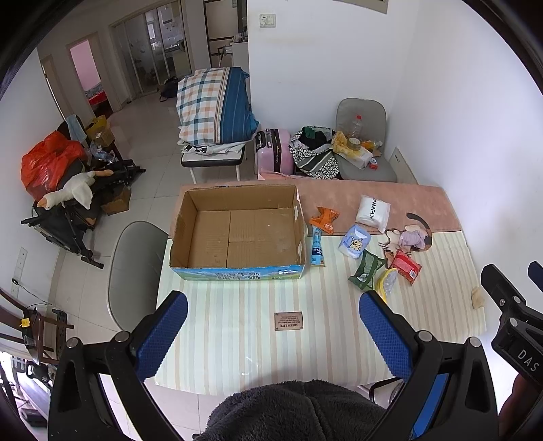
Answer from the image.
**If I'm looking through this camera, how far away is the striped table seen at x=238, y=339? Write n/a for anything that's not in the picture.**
About 48.5 centimetres.

